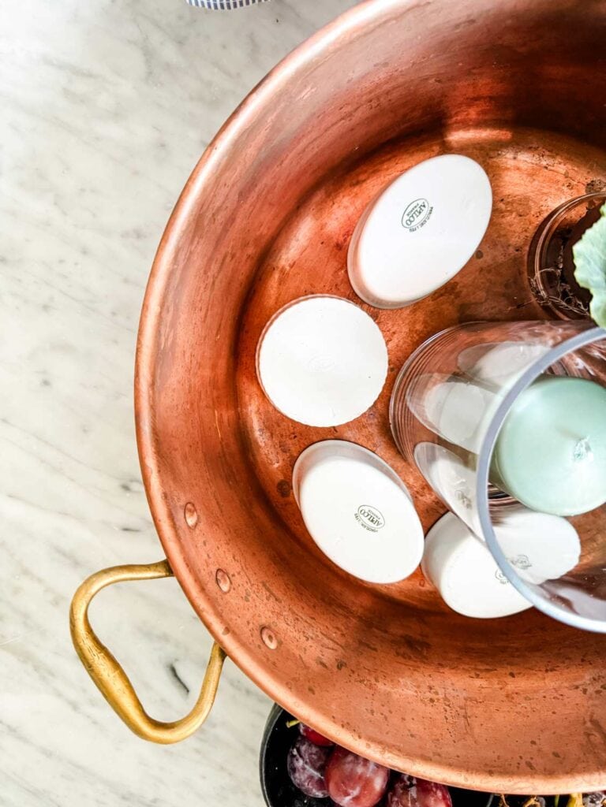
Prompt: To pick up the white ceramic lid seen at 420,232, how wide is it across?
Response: Approx. 7.1 cm

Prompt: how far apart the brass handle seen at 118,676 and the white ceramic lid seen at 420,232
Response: Approx. 33.5 cm

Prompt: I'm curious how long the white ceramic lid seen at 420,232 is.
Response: Approx. 11.5 cm

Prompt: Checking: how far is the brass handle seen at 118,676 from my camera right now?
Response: Approx. 58.9 cm

